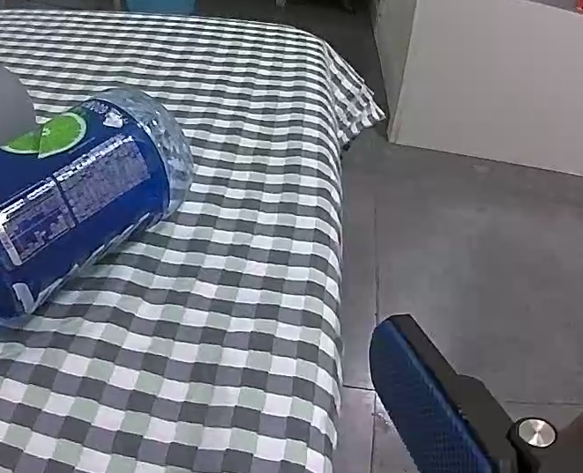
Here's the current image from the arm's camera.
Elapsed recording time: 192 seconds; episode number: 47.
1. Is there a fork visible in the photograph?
No, there is not.
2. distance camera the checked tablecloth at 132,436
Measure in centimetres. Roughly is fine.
Roughly 19 centimetres.
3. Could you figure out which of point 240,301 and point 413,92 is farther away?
Point 413,92.
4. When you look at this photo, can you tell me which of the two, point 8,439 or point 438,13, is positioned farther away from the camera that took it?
Point 438,13.
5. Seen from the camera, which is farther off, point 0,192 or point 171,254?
Point 171,254.
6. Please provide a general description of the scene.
A clear plastic bottle with a blue label showing a green citrus slice lies on its side on a surface covered with a grey and white checked cloth. To the right is a grey floor with a pale, flat-sided object standing on it. A dark gripper finger with a blue textured pad is visible at the lower right.
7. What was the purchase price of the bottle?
The price of the bottle cannot be determined from the photograph.
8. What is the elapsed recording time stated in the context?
The stated elapsed recording time is 192 seconds.
